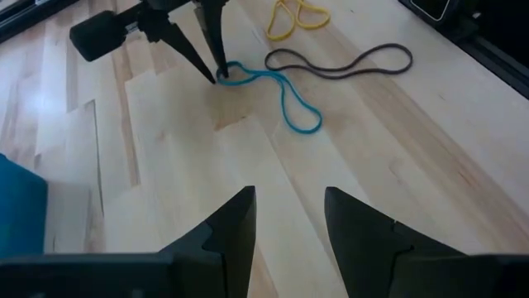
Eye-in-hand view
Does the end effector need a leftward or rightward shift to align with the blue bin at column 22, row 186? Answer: left
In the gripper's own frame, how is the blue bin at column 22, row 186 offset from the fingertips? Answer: left by 25.4 cm, then down by 6.8 cm, then forward by 13.9 cm
